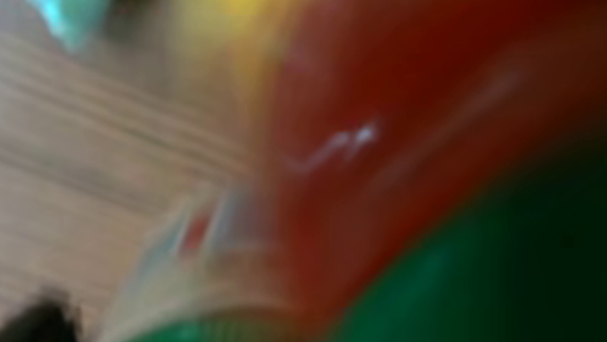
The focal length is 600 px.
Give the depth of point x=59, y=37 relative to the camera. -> 16.2 cm
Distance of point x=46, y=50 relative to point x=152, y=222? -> 6.2 cm
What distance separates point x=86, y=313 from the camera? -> 20.3 cm
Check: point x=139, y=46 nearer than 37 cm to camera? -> Yes
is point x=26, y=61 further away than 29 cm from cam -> No
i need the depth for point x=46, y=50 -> 16.4 cm
